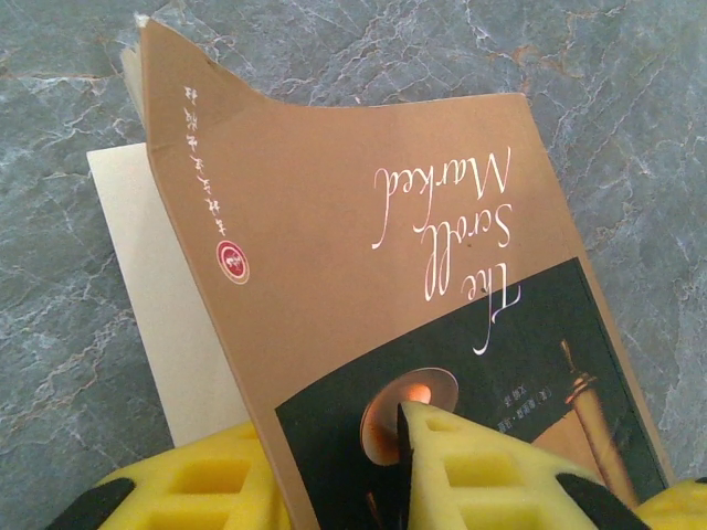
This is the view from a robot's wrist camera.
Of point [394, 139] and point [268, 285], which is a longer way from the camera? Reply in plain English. Point [394, 139] is more distant.
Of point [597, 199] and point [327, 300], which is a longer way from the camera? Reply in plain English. Point [597, 199] is more distant.
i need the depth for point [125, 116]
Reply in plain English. It's about 117 millimetres away.
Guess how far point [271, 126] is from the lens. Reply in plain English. Roughly 103 millimetres from the viewpoint.
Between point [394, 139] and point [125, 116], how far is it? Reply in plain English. They're about 74 millimetres apart.
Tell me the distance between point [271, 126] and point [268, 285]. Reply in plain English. Roughly 38 millimetres in a straight line.
